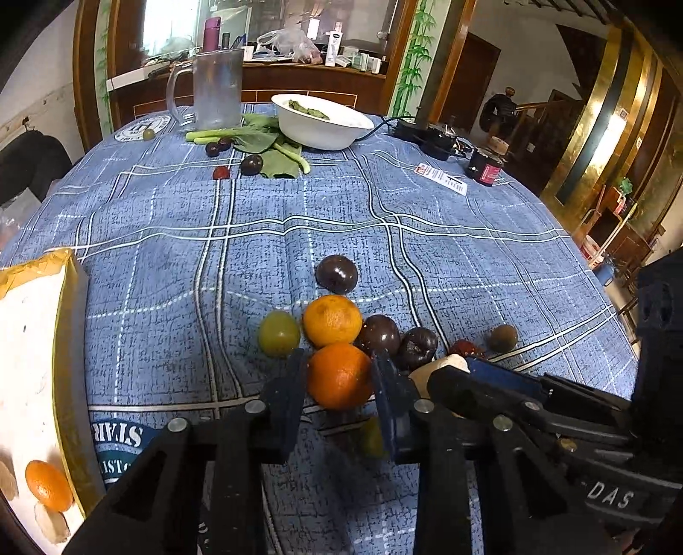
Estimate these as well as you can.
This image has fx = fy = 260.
Input: Please report the distance between the lens and the lone plum at pixel x=336, y=273.
(A) 374 mm (B) 173 mm
Output: (B) 173 mm
Input: Please report the distance between the lens and pixel x=339, y=507.
(A) 23 mm (B) 47 mm (C) 96 mm (D) 11 mm
Output: (C) 96 mm
Input: Please report the distance between the lens and pixel x=343, y=110.
(A) 169 mm (B) 354 mm (C) 80 mm (D) 744 mm
Output: (B) 354 mm
Input: Please report the distance between the lens and the green fruit at pixel x=278, y=333.
(A) 82 mm (B) 137 mm
Output: (B) 137 mm
Input: Please report the distance between the lens and the white bowl at pixel x=322, y=123.
(A) 577 mm (B) 275 mm (C) 2551 mm (D) 1214 mm
Output: (B) 275 mm
Input: Please report the distance between the lens and the card at pixel x=442, y=179.
(A) 355 mm (B) 529 mm
Output: (A) 355 mm
